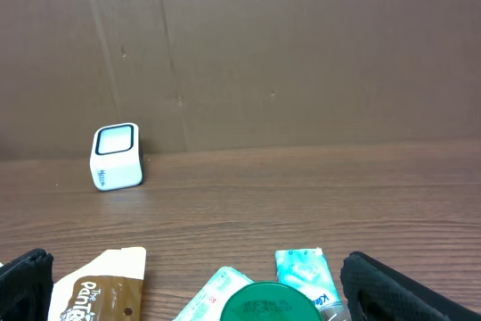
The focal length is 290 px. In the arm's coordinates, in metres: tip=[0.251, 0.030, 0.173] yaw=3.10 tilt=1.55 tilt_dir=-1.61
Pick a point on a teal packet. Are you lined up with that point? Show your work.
Teal packet: at (303, 272)
Spot straight below the gripper: below the picture
Error right in the picture: about 0.075 m
Error up in the picture: about 0.134 m
Picture right, in the arm's axes = (cos(yaw), sin(yaw)) = (cos(3.10), sin(3.10)) = (-0.999, 0.042)
Picture up, in the arm's axes = (-sin(yaw), cos(yaw)) = (-0.042, -0.999)
Move = error right * picture right + error up * picture up = 0.075 * (-0.999, 0.042) + 0.134 * (-0.042, -0.999) = (-0.081, -0.131) m
Goal = tip + move = (0.251, 0.030) + (-0.081, -0.131) = (0.170, -0.101) m
Distance to move = sqrt((-0.081)^2 + (-0.131)^2) = 0.154 m
Lined up (within 0.02 m)? 0.154 >= 0.02, so no
